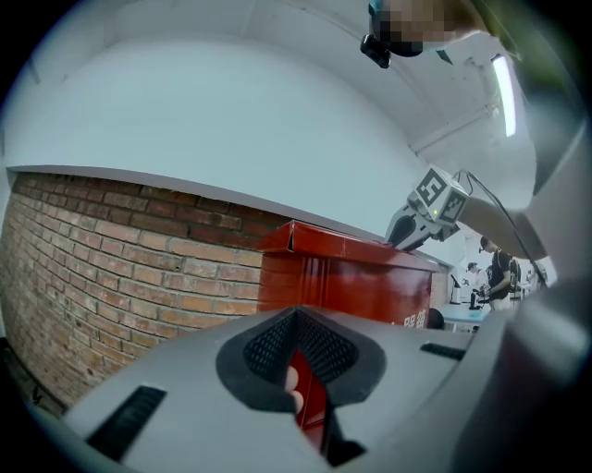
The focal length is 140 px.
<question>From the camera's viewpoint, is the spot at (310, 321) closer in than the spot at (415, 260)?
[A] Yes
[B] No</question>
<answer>[A]</answer>
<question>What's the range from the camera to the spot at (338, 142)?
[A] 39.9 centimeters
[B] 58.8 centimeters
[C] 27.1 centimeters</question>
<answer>[B]</answer>
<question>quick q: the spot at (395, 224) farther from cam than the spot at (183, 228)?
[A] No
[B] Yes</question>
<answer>[A]</answer>
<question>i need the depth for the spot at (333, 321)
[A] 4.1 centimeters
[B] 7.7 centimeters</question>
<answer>[B]</answer>
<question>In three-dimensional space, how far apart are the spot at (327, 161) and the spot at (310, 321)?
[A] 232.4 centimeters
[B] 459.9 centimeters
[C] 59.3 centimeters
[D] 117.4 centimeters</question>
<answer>[C]</answer>
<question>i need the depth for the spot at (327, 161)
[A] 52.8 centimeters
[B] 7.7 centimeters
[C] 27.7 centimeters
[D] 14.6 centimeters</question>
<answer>[A]</answer>
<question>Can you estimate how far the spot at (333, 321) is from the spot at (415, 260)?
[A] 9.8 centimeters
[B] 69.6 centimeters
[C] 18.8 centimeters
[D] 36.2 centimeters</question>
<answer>[C]</answer>
